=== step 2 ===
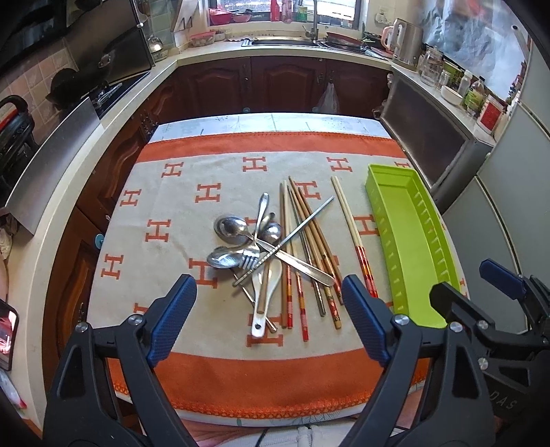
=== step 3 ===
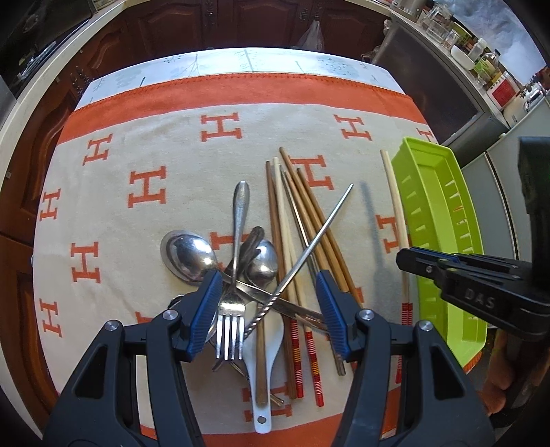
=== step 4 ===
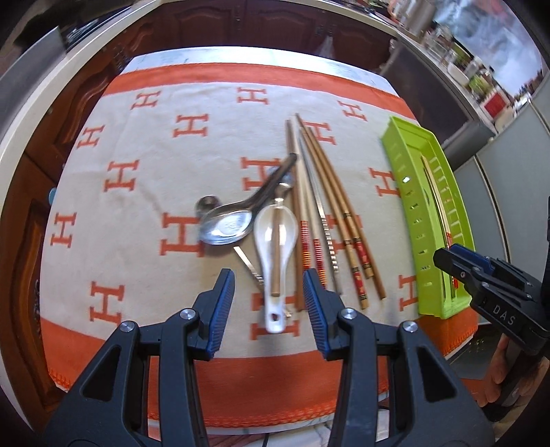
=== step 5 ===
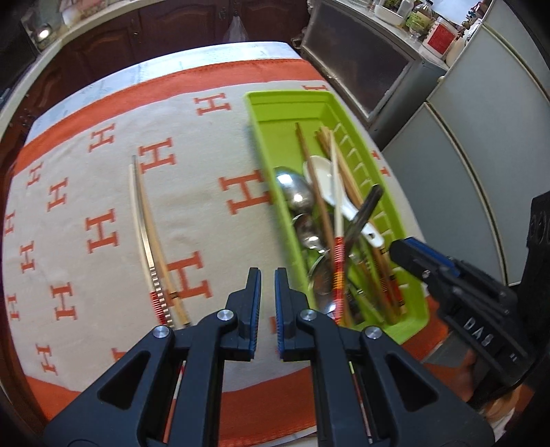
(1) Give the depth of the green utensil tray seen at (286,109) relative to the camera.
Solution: It's about 0.248 metres away.
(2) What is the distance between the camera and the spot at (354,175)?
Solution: Close to 0.237 metres.
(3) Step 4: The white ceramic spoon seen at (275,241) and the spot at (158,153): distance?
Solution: Roughly 0.176 metres.
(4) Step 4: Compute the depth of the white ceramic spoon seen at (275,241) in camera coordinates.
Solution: Close to 0.199 metres.
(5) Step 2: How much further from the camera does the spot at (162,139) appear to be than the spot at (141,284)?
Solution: Roughly 0.213 metres.
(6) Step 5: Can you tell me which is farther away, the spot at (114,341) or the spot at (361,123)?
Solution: It's the spot at (361,123).
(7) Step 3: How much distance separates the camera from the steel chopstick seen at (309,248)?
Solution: It's 0.189 metres away.
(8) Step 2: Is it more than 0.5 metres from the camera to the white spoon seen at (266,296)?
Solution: nope
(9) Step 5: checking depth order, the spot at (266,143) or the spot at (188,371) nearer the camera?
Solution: Pretty sure it's the spot at (188,371).
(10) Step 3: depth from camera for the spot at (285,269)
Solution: Roughly 0.183 metres from the viewpoint.
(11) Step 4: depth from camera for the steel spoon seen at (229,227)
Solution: Estimated at 0.193 metres.
